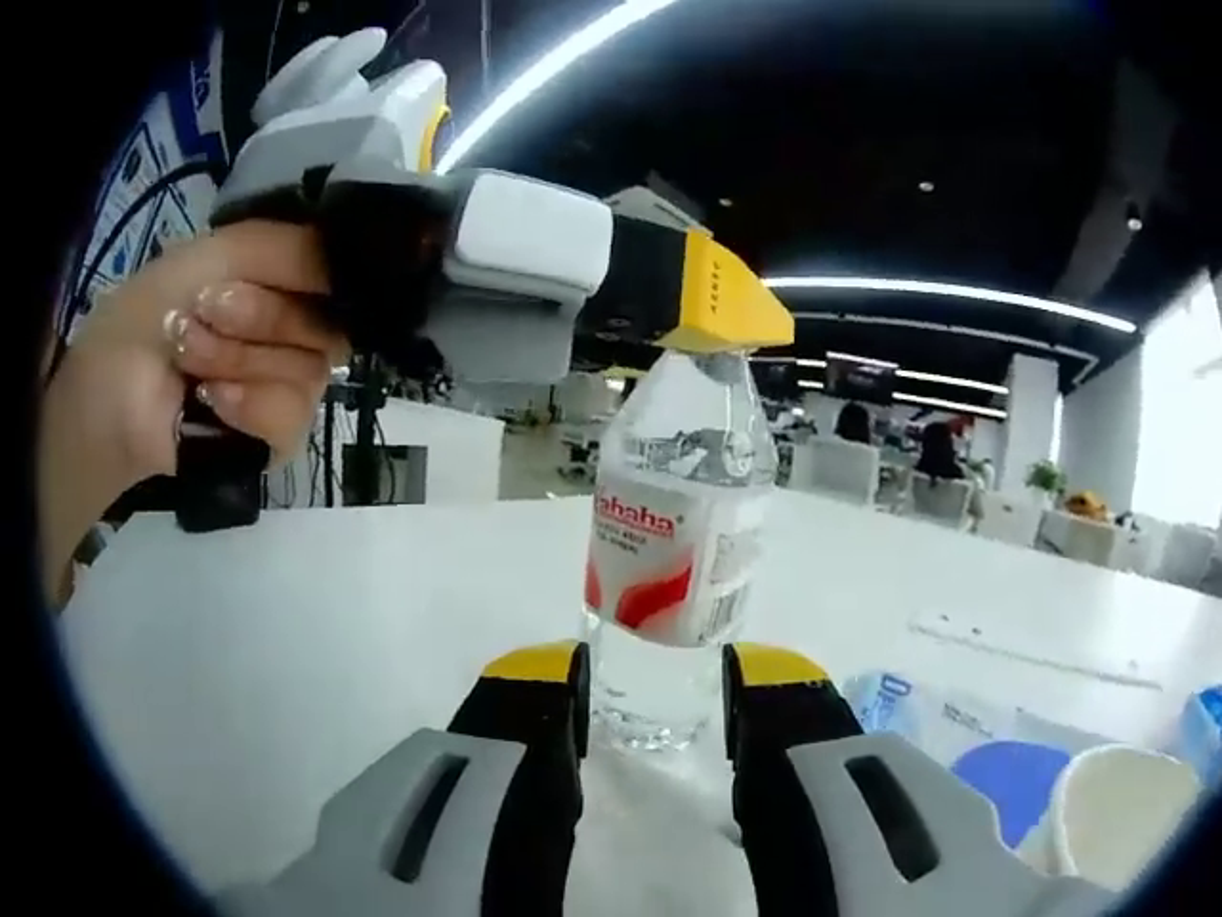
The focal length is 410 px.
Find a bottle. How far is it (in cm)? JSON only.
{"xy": [684, 478], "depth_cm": 12.0}
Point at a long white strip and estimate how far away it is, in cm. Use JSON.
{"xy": [867, 281], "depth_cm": 326.8}
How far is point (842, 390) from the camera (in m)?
2.85
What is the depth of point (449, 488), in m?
1.75
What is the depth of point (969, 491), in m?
1.81
